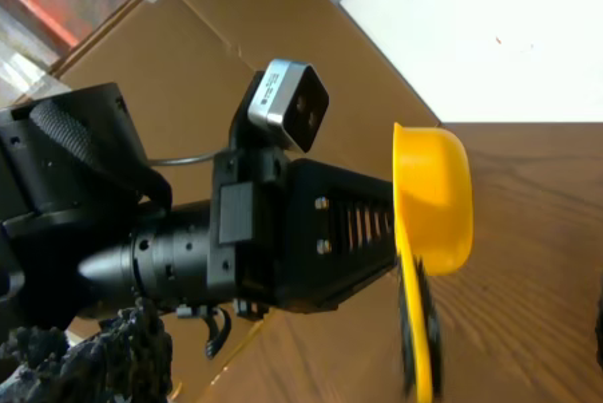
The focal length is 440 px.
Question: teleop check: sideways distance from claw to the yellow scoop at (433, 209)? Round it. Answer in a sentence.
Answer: The off-center distance of the yellow scoop at (433, 209) from the gripper centerline is 2 centimetres right.

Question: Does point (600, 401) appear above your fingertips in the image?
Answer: No.

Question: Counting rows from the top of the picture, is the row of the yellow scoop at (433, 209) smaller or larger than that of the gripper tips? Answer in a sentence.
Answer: The row number is smaller for the yellow scoop at (433, 209).

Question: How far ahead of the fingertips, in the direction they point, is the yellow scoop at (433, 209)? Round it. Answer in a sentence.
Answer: Depth-wise, along the approach, the yellow scoop at (433, 209) lies in front of the fingers by 6 centimetres.

